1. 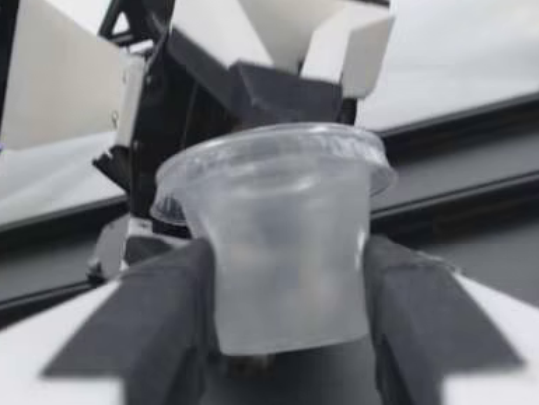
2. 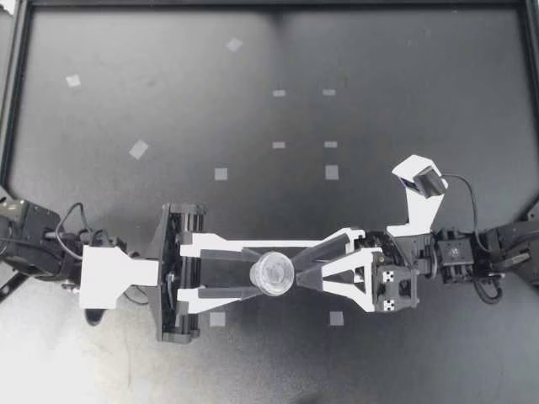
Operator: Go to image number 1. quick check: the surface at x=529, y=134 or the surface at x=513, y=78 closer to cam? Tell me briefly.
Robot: the surface at x=529, y=134
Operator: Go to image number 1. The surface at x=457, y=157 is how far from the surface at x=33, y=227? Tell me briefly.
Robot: Roughly 37.0 cm.
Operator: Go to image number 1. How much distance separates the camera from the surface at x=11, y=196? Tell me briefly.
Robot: Looks like 91.3 cm.
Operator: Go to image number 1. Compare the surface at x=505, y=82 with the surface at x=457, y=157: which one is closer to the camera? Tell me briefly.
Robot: the surface at x=457, y=157
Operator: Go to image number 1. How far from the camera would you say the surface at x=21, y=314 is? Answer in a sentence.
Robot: It's about 63.5 cm away.
